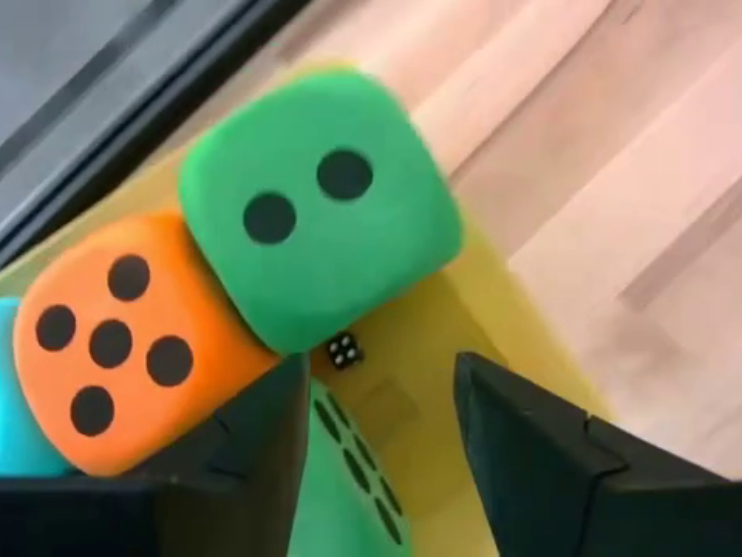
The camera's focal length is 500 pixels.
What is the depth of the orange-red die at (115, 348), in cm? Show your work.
Real size ≈ 7.9 cm
Endpoints: (31, 407), (216, 280)
Apparent size = √((216 − 31)² + (407 − 280)²) = 224 px
Distance = focal length × real size ÷ apparent size = 500 × 7.9 ÷ 224 = 17.6 cm
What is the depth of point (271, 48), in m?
0.289
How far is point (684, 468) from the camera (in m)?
0.060
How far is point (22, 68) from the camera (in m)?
1.446
